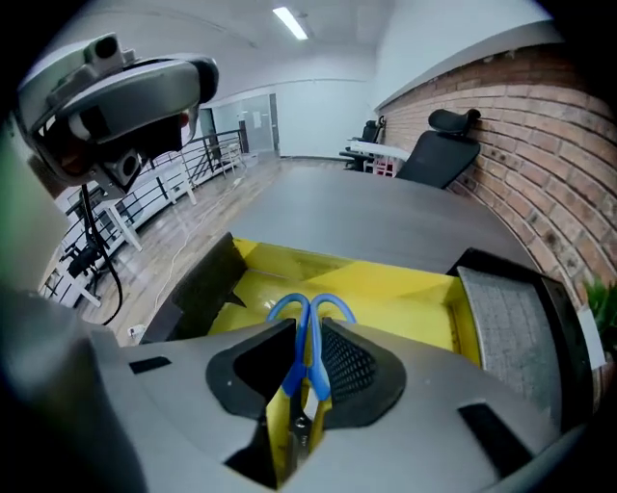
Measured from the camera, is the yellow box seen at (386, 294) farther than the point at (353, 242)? no
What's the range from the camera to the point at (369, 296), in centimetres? Roughly 13.3 centimetres from the viewpoint.
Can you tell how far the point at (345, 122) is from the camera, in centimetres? That's 278.7 centimetres.
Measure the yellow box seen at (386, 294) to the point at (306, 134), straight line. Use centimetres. I get 428.4 centimetres.
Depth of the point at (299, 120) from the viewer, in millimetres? Estimated at 2970 millimetres.
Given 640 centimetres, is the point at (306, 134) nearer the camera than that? yes
